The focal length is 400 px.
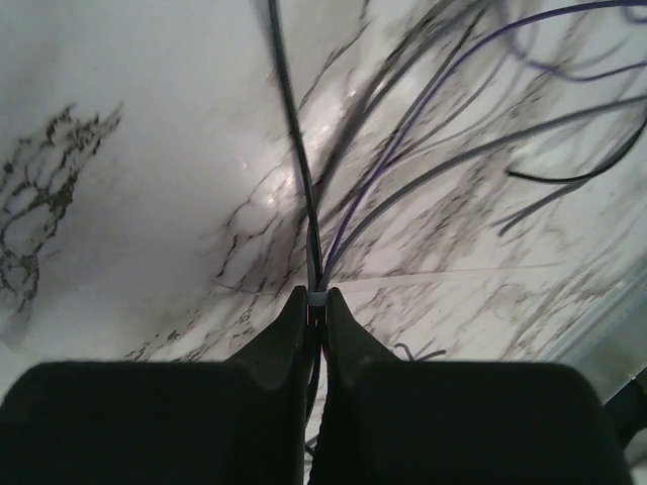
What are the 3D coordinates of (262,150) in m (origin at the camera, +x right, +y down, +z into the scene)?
(-0.018, -0.028, 0.116)

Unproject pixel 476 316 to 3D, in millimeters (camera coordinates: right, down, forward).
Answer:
(97, 46, 250)

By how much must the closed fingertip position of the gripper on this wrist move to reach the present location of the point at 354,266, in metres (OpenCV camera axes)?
(0.019, -0.009, 0.016)

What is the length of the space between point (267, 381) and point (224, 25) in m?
0.09

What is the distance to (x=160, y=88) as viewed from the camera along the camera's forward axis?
95 millimetres

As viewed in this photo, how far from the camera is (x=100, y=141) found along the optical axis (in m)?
0.10

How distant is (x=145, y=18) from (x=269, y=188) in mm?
55

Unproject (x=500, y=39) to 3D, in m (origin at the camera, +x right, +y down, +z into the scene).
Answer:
(0.062, -0.071, 0.136)

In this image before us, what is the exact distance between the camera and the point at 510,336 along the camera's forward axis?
299 millimetres

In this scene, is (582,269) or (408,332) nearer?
(408,332)

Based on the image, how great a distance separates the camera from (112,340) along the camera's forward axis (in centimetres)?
12.8

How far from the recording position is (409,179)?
0.501ft

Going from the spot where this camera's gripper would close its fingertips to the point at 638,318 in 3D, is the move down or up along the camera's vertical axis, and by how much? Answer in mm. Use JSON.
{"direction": "down", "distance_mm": 74}

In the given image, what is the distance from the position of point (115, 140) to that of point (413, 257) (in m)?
0.13

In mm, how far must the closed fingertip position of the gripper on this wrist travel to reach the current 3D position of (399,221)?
49

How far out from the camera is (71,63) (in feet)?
0.28

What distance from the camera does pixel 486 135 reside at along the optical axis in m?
0.16

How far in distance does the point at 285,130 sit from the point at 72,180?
0.06 meters

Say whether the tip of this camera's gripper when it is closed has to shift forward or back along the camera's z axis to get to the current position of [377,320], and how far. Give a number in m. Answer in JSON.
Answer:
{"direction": "forward", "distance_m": 0.047}

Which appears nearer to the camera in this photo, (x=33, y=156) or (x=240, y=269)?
(x=33, y=156)

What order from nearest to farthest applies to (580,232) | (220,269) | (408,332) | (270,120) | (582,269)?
(270,120) < (220,269) < (408,332) < (580,232) < (582,269)

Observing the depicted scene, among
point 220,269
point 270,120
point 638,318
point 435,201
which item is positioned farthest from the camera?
point 638,318

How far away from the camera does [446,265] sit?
0.20 metres

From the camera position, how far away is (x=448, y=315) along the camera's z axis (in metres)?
0.23

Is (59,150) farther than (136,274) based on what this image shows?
No

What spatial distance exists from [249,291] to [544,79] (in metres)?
0.14

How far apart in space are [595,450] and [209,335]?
0.14 meters
